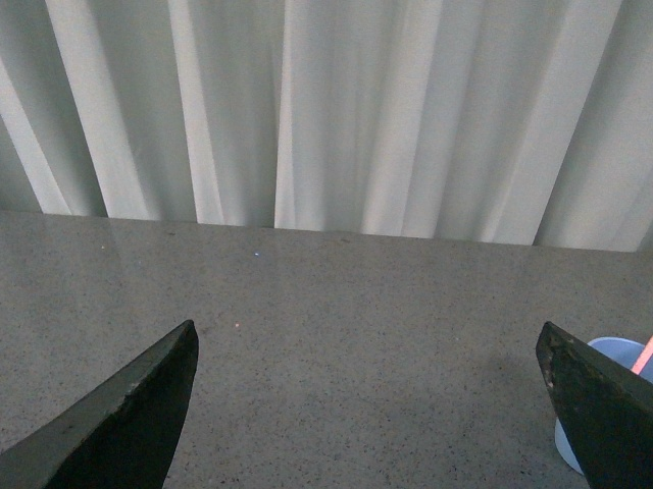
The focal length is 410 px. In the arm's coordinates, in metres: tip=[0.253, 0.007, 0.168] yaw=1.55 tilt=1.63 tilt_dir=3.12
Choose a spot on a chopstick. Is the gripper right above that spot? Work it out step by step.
Chopstick: at (643, 357)
Where the gripper would land: below the picture
Offset right in the picture: about 0.228 m
Offset up in the picture: about 0.148 m
Picture right, in the arm's axes = (cos(yaw), sin(yaw)) = (cos(1.55), sin(1.55)) = (0.021, 1.000)
Picture up, in the arm's axes = (-sin(yaw), cos(yaw)) = (-1.000, 0.021)
Move = offset right * picture right + offset up * picture up = 0.228 * (0.021, 1.000) + 0.148 * (-1.000, 0.021) = (-0.143, 0.231) m
Goal = tip + move = (0.253, 0.007) + (-0.143, 0.231) = (0.110, 0.238) m
Distance to move = sqrt((-0.143)^2 + 0.231^2) = 0.272 m
Lined up (within 0.02 m)? 0.272 >= 0.02, so no
